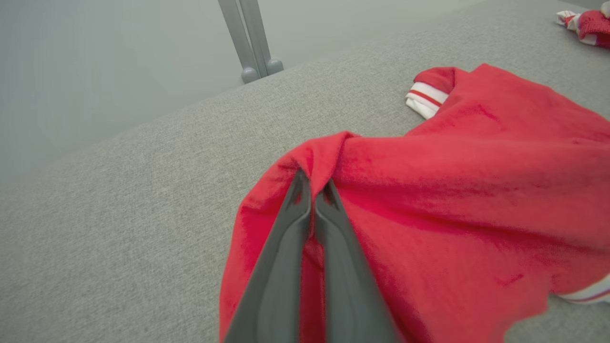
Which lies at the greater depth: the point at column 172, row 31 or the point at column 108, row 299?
The point at column 172, row 31.
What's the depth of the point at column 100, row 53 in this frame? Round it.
42 centimetres.
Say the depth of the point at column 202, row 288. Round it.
14 centimetres.
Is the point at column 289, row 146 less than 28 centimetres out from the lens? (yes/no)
Yes.
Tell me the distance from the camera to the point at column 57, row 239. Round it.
18 centimetres.
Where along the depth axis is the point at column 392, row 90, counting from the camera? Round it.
24 centimetres.
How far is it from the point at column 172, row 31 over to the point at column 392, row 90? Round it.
45 centimetres.
